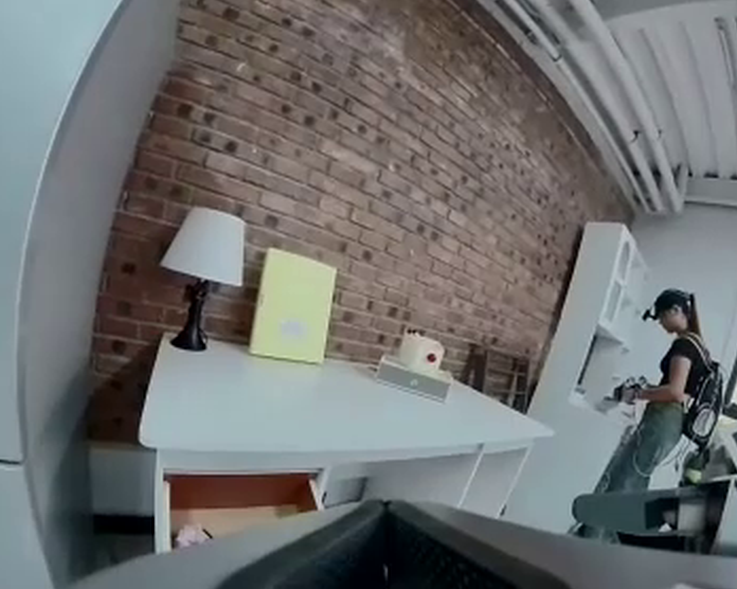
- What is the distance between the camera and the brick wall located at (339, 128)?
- Close to 107 centimetres.
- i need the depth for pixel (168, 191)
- I'd estimate 84 centimetres.
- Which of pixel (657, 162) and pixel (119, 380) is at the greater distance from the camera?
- Pixel (657, 162), I'd say.
